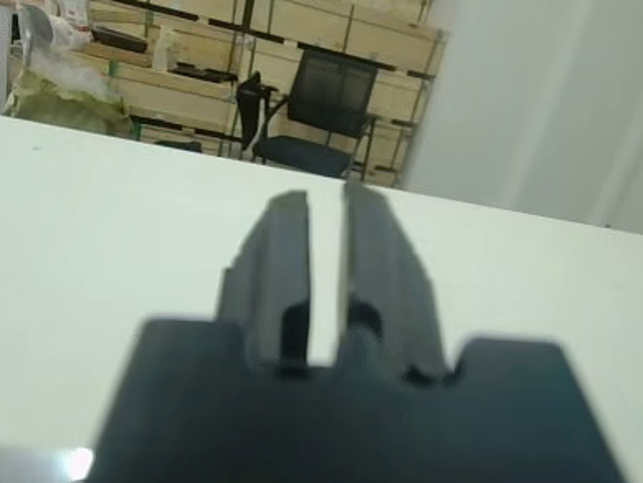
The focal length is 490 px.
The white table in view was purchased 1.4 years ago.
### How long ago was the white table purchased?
1.4 years ago

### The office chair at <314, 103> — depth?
2.29 m

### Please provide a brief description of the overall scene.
A dark gripper with two fingers extends over a largely bare white surface. Beyond the surface, a black chair stands in front of stacked wooden boards or crates, with assorted items at the upper left. A plain pale wall occupies the right side of the background.

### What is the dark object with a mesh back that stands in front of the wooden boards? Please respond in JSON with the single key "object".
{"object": "chair"}

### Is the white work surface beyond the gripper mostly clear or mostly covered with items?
Mostly clear

